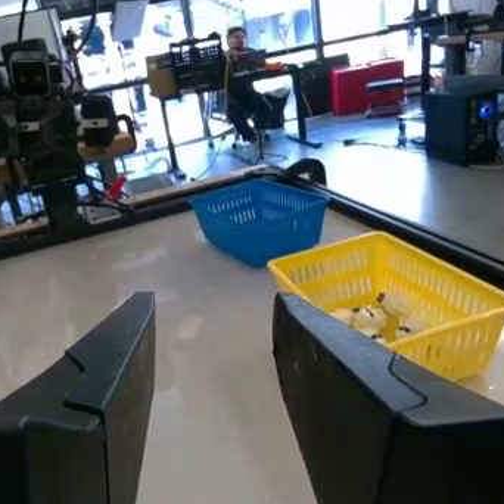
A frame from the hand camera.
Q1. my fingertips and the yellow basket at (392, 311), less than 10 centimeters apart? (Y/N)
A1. N

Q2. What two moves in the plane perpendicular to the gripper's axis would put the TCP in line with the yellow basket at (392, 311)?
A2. 15.8 centimeters right; 13.0 centimeters down

